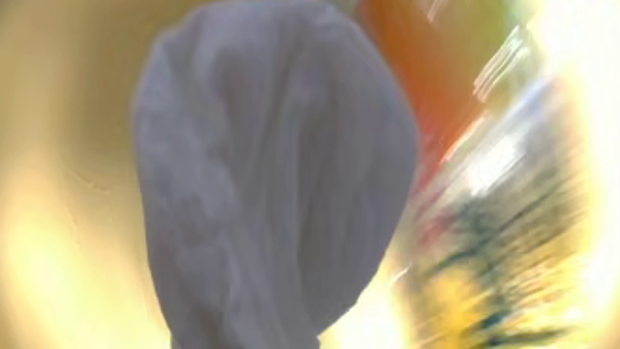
Q: How distant is the yellow plate at [45, 267] from the crumpled white scrap at [267, 249], in m? Number only.
A: 0.077
Q: Say whether the yellow plate at [45, 267] is located less than 0.3 meters from the camera that shot this. Yes or no?
A: yes
Q: Judging by depth only, is the spot at pixel [480, 137] nearer to the viewer than the crumpled white scrap at [267, 249]? Yes or no?
A: no
Q: What's the spatial distance between the spot at pixel [480, 137] and the spot at pixel [465, 195], in m? Number only.
A: 0.015
